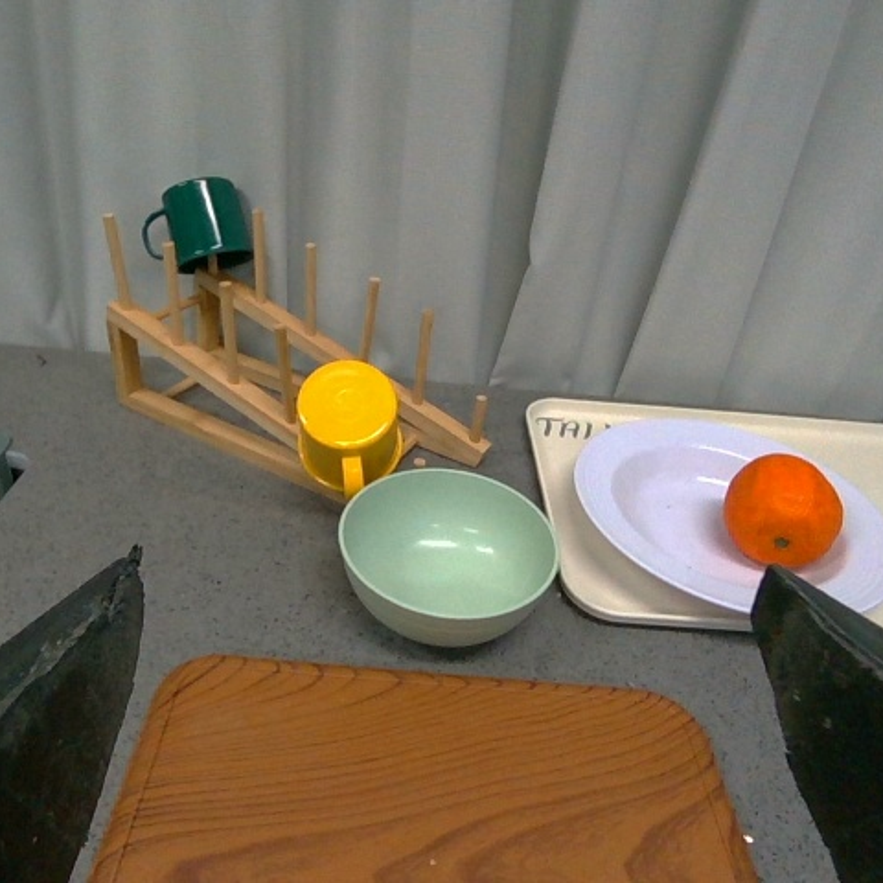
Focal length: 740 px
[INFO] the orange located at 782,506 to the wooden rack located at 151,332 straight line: 492 millimetres.
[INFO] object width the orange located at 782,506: 78 millimetres.
